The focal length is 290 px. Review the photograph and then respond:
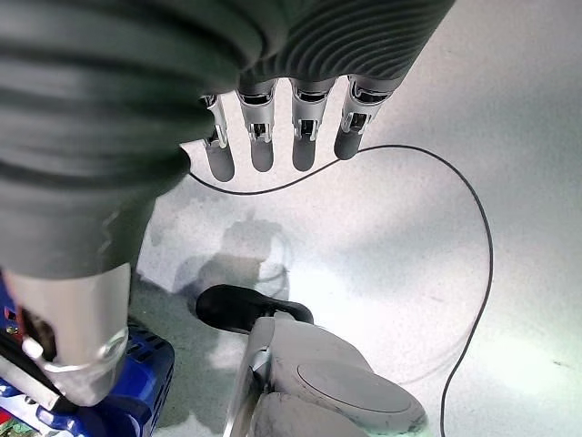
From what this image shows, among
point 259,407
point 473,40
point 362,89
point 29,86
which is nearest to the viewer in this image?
point 29,86

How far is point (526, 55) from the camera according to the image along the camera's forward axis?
1.948 ft

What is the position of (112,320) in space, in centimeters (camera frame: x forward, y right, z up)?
(6.4, -3.7, -2.0)

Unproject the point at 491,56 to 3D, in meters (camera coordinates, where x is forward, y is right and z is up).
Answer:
(0.585, 0.437, 0.355)

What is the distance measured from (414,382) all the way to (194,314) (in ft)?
1.337

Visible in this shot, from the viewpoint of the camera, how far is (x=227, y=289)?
1.581ft

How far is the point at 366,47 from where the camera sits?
0.070m

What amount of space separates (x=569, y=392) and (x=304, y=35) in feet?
2.643

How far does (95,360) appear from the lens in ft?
0.223

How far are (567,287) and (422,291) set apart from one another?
0.295m

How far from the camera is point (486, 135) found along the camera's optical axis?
1.860 feet

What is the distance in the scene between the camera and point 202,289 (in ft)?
1.631

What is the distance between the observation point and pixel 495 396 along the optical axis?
20.59 inches

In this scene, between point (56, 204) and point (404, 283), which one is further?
point (404, 283)

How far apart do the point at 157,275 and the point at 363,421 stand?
42.9 centimetres

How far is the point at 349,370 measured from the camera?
0.194 m

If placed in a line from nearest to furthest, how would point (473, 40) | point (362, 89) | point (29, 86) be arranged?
point (29, 86), point (362, 89), point (473, 40)

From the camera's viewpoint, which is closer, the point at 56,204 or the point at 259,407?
the point at 56,204

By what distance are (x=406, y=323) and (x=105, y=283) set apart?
0.558 m

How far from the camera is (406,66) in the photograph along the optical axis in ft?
0.292

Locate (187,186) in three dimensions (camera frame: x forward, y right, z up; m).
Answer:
(0.519, -0.161, 0.082)

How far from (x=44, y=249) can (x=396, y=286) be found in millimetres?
551

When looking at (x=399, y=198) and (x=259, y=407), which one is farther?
(x=399, y=198)
